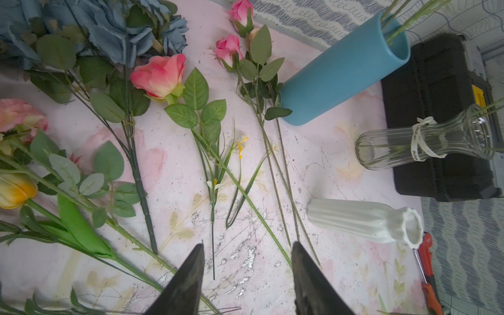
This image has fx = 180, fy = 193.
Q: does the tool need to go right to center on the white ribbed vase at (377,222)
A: yes
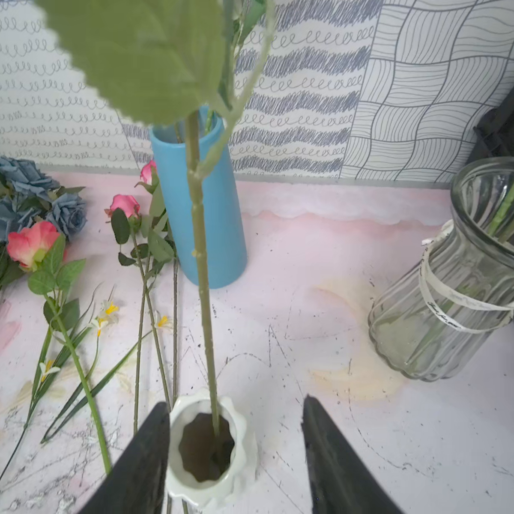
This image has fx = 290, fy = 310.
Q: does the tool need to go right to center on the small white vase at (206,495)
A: no
